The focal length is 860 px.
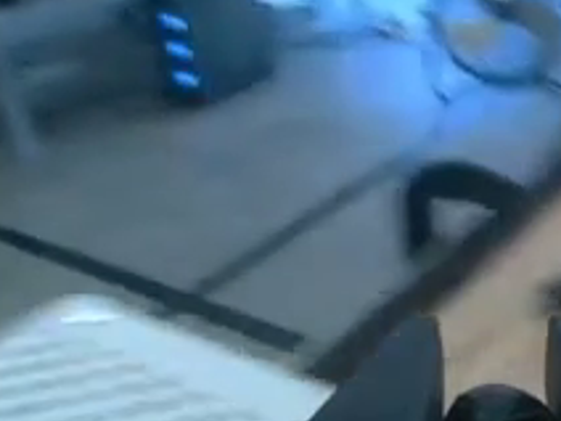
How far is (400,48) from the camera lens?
4.289 m

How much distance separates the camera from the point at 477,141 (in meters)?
3.081

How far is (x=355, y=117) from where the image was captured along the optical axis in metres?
3.527

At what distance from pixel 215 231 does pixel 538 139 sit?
1193 mm

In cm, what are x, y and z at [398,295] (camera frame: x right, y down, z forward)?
(7.5, 5.3, 53.4)

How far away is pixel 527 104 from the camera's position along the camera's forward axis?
3321 millimetres

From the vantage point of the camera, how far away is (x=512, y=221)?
602 mm

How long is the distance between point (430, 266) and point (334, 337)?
9.5cm

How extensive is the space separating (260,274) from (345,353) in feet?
6.649

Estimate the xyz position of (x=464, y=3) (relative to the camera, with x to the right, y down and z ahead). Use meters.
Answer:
(0.748, -0.836, 3.395)

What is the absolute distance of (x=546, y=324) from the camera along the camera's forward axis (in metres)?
0.496

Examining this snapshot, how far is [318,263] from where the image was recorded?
2.491m

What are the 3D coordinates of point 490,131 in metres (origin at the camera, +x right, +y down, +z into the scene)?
(0.793, -0.298, 3.137)

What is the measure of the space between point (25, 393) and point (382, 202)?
2.522 meters

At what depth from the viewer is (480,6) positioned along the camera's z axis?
3.368 metres

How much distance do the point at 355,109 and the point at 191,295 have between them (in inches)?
55.56

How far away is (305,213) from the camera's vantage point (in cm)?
281.2

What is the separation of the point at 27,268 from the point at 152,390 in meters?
2.679
